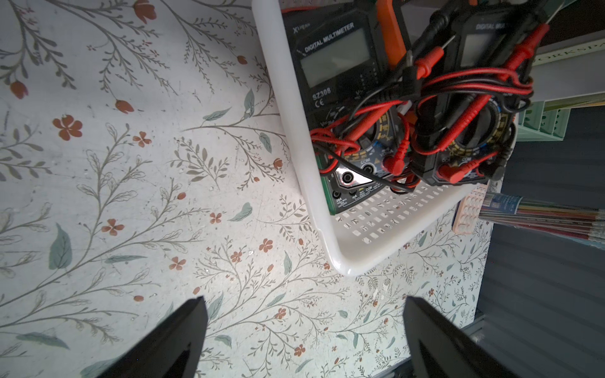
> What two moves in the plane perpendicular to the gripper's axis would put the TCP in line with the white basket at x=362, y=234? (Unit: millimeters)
65 mm right; 55 mm down
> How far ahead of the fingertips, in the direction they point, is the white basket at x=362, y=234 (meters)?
Around 0.120 m
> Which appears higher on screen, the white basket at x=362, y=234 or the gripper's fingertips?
The white basket at x=362, y=234
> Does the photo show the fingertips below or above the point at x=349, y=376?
Above
